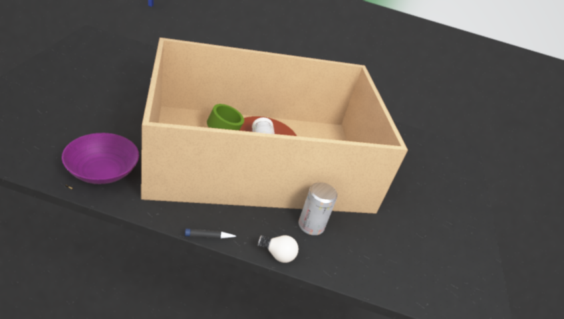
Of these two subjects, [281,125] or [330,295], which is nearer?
[330,295]

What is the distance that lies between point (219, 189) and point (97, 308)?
1019mm

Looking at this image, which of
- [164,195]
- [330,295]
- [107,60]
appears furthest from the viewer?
[107,60]

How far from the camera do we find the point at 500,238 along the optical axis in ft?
8.303

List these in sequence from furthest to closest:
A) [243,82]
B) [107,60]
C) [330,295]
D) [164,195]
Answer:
[107,60] → [243,82] → [164,195] → [330,295]

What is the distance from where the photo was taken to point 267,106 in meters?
1.392

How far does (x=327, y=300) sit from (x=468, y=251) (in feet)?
3.148

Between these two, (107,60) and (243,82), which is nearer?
(243,82)

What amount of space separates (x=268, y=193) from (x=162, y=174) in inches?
10.05

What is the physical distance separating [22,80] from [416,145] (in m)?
1.229

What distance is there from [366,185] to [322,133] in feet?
1.136

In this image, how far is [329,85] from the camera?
1.367 m

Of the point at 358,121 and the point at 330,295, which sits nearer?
the point at 330,295

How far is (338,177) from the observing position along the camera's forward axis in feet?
3.550

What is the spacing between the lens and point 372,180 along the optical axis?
1.103 metres

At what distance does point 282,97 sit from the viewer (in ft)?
4.513

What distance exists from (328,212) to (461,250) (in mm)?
388

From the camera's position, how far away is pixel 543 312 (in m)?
2.188

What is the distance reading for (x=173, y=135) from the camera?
94.4 cm

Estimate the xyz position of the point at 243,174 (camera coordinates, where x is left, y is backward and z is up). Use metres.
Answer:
(0.089, -1.041, -0.035)

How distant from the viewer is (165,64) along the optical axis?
4.132ft

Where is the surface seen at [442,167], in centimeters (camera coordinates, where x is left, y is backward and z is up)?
(-50.8, -141.2, -2.6)

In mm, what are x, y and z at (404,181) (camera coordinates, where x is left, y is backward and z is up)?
(-362, -1317, -66)
